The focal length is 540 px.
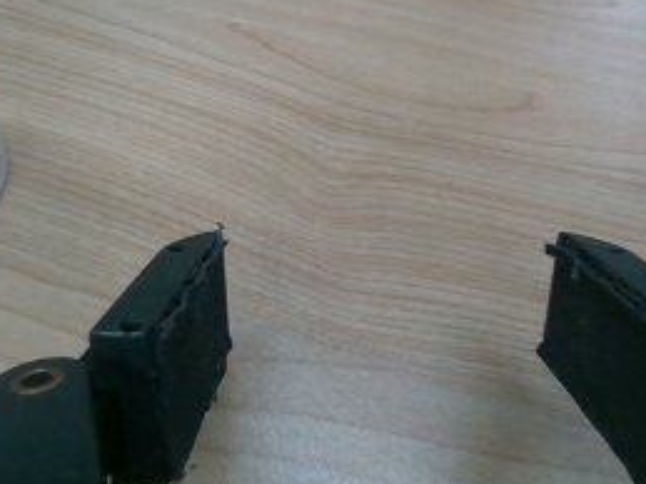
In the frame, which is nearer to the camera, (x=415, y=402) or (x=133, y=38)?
(x=415, y=402)

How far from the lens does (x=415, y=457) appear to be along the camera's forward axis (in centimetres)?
10.5

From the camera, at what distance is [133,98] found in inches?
6.09

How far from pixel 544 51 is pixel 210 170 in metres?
0.112

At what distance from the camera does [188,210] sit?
0.135 metres

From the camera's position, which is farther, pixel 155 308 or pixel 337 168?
pixel 337 168

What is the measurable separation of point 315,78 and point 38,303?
0.095m

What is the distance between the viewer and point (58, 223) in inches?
5.21

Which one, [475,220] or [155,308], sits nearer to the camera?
[155,308]

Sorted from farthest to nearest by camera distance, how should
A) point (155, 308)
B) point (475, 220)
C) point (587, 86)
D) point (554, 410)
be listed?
point (587, 86)
point (475, 220)
point (554, 410)
point (155, 308)

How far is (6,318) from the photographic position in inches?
4.71

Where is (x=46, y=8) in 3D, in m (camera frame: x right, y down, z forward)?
(-0.088, -0.075, 0.174)

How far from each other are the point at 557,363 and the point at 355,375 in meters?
0.042

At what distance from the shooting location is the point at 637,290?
2.88 inches

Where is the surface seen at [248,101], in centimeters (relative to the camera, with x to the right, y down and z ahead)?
(-2.1, -4.0, 15.5)

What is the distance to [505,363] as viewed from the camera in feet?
0.379

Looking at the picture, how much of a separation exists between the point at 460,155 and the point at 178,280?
93 millimetres

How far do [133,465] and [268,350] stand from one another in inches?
1.84

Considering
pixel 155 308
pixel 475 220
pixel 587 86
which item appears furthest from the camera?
pixel 587 86

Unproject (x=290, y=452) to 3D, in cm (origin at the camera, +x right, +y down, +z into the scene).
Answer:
(-0.6, 4.1, 10.6)

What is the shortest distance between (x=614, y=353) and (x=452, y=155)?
8.0cm

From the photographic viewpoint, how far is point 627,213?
0.450 feet

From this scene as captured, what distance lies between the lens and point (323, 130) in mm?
150
